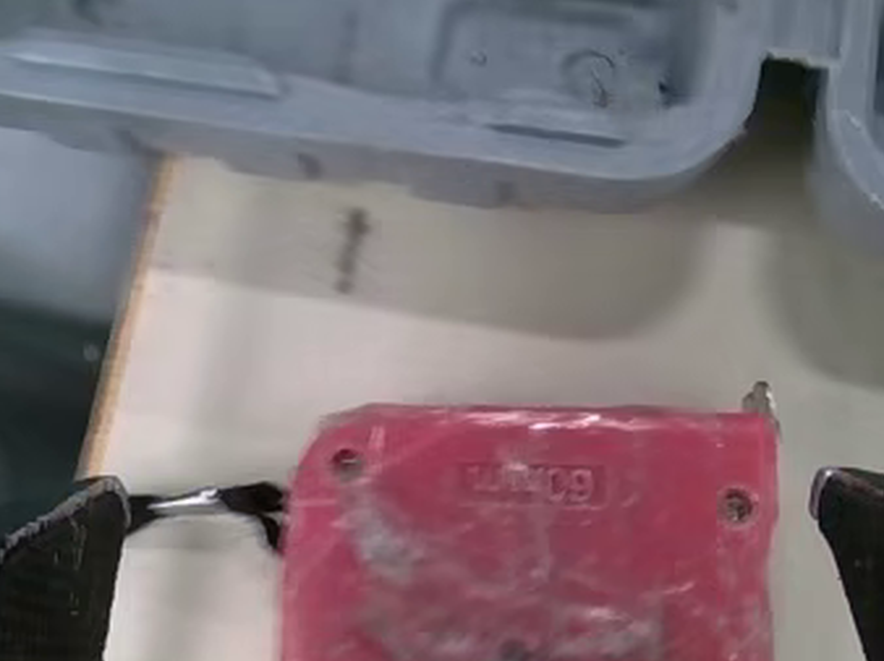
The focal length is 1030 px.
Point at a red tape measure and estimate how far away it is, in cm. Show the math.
Location: (527, 646)
Edge pixels: (280, 653), (769, 658)
Size in the image = sqrt((769 - 280)**2 + (658 - 653)**2) = 489 px
Actual size ~ 5.5 cm
Distance = focal length * actual size / size in the image = 1030 * 5.5 / 489 = 11.6 cm
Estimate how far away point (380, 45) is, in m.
0.130
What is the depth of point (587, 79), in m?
0.126
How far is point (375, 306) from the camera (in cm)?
13.5
